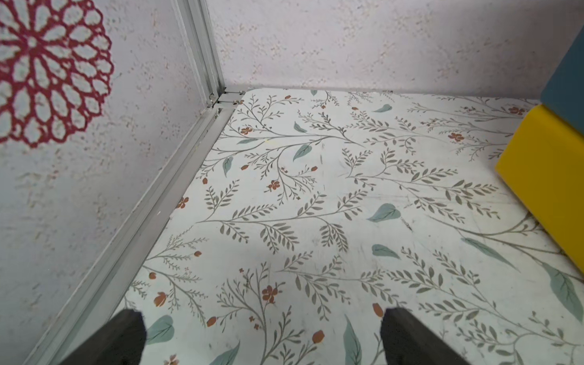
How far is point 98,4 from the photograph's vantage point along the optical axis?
10.14 inches

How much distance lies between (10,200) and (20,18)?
0.471 ft

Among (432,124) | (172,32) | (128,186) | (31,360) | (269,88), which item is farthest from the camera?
(269,88)

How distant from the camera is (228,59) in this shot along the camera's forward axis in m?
0.455

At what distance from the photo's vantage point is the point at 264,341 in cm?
19.7

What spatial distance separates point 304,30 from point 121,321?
1.365 feet

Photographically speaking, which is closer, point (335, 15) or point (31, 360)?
point (31, 360)

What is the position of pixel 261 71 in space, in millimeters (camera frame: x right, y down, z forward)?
(-55, -183, 457)

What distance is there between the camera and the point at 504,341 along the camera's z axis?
0.194m

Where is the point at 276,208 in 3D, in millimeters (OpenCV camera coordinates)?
(-18, 25, 273)

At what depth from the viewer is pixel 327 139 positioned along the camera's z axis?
0.337 m

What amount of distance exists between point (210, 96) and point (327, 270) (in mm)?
366

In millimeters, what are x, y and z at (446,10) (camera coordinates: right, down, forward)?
(195, -206, 347)

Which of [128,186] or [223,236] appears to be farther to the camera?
[128,186]

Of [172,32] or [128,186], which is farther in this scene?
[172,32]

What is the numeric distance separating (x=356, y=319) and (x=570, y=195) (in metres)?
0.181

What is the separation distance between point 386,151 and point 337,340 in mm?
199

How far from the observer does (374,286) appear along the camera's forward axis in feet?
0.719

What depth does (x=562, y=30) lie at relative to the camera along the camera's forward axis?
13.41 inches

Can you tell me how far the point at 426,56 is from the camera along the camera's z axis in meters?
0.387

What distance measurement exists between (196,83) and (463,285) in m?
0.428

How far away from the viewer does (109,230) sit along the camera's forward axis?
0.301 metres

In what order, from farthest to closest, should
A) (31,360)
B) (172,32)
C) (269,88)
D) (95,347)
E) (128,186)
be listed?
(269,88) → (172,32) → (128,186) → (31,360) → (95,347)
